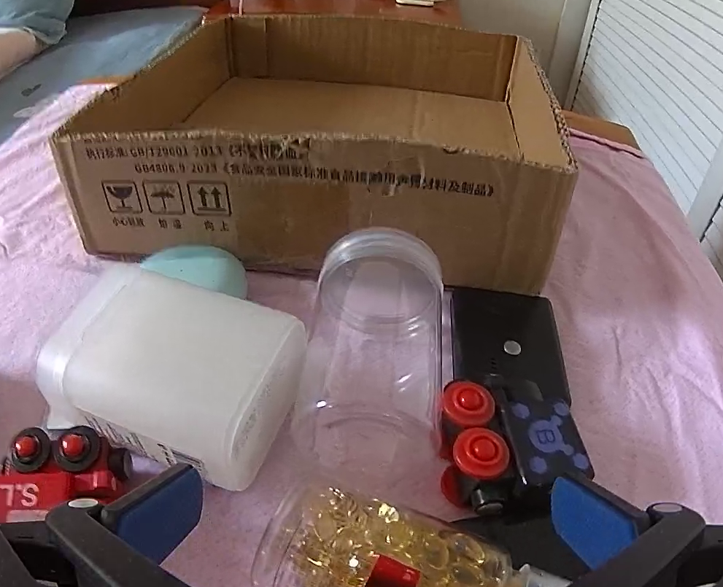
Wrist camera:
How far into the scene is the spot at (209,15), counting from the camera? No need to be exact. 88 centimeters
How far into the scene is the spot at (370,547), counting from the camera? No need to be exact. 13 centimeters
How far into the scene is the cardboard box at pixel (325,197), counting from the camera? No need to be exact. 24 centimeters
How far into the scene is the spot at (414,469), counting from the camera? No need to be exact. 20 centimeters
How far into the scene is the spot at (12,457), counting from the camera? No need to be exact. 16 centimeters
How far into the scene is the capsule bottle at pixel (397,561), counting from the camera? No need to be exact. 13 centimeters
